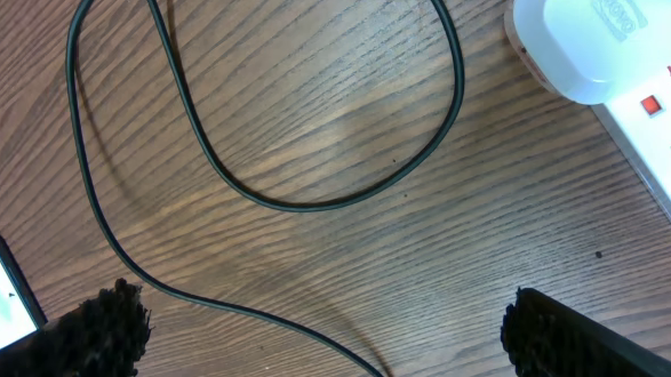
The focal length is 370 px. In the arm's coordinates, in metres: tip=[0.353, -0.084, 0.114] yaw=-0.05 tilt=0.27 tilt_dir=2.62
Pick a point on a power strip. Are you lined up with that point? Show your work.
Power strip: pixel (650, 119)
Going straight down, the gripper lands at: (387, 168)
Offset right in the image ≈ 0.106 m
Offset up in the image ≈ 0.037 m
Image right, in the arm's axes = (cos(yaw), sin(yaw)) = (cos(-0.05), sin(-0.05)) = (0.999, -0.050)
Image up, in the arm's axes = (-sin(yaw), cos(yaw)) = (0.050, 0.999)
Move = offset right · image right + offset up · image up = 0.106 · (0.999, -0.050) + 0.037 · (0.050, 0.999) = (0.108, 0.032) m
New position = tip + move = (0.353, -0.084) + (0.108, 0.032) = (0.461, -0.052) m
Length of the move = √(0.108² + 0.032²) = 0.113 m
Lined up (within 0.02 m)? 0.113 ≥ 0.02, so no
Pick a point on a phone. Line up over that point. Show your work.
Phone: pixel (8, 310)
Going straight down, the gripper lands at: (387, 168)
Offset right in the image ≈ -0.329 m
Offset up in the image ≈ -0.160 m
Image right, in the arm's axes = (cos(yaw), sin(yaw)) = (cos(-0.05), sin(-0.05)) = (0.999, -0.050)
Image up, in the arm's axes = (-sin(yaw), cos(yaw)) = (0.050, 0.999)
Move = offset right · image right + offset up · image up = -0.329 · (0.999, -0.050) + (-0.160) · (0.050, 0.999) = (-0.337, -0.143) m
New position = tip + move = (0.353, -0.084) + (-0.337, -0.143) = (0.016, -0.227) m
Length of the move = √((-0.337)² + (-0.143)²) = 0.366 m
Already lined up (within 0.02 m)? 0.366 ≥ 0.02, so no
